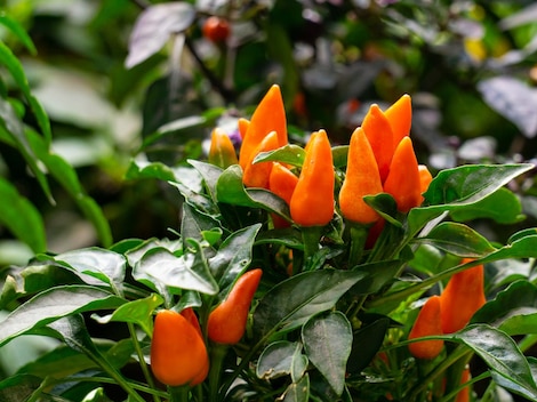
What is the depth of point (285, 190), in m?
0.530
